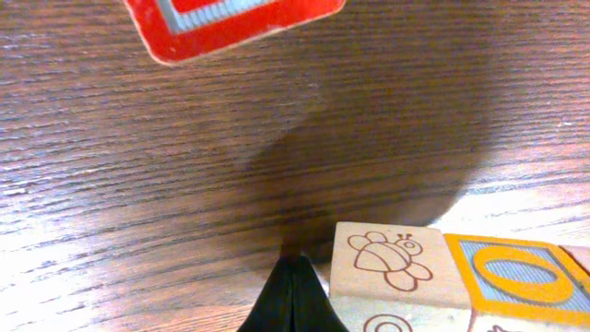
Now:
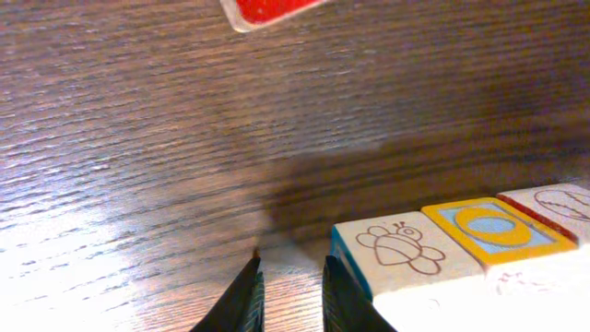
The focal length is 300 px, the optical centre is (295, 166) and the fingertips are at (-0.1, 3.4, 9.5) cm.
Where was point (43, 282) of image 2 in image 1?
out of view
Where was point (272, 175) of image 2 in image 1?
[210, 204]
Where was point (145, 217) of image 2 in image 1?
[69, 245]
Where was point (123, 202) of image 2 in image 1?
[43, 229]
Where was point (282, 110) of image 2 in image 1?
[222, 138]
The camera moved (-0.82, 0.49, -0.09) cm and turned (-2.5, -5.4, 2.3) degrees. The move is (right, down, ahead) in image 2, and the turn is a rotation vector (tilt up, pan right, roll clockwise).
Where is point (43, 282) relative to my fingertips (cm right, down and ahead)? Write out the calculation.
Same point in image 1: out of view, so can't triangulate
Depth by eye ~ 8.4 cm
Right of the camera = (x - centre x) * depth / focal length = (43 - 295) * 8.4 / 300 = -7.1 cm
Down from the camera = (y - centre y) * depth / focal length = (282 - 166) * 8.4 / 300 = 3.2 cm
Offset = (right, down, depth) - fingertips = (-7.1, 3.2, 8.4) - (-0.1, 3.4, 9.5) = (-7.0, -0.2, -1.1) cm
Between the fingers? no
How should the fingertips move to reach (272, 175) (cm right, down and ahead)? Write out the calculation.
Same point in image 1: (210, 204)
Lens distortion: small
Corrected for the turn = (210, 204) rotated by (2.5, 5.4, -2.3) degrees = (241, 193)
Shift in x = 241 - 272 = -31 px
Pixels from centre = 241 - 295 = -54 px
Depth = (focal length * move right - pixels from centre * move ahead) / shift = (300 * (-0.82) - (-54) * (-0.09)) / (-31) = (-246 - 4.86) / (-31) = -250.86 / (-31) = 8.1 cm
Right of the camera = (x - centre x) * depth / focal length = (272 - 295) * 8.1 / 300 = -0.6 cm
Down from the camera = (y - centre y) * depth / focal length = (175 - 166) * 8.1 / 300 = 0.2 cm
Offset = (right, down, depth) - fingertips = (-0.6, 0.2, 8.1) - (-0.1, 3.4, 9.5) = (-0.5, -3.2, -1.4) cm
Between the fingers? no
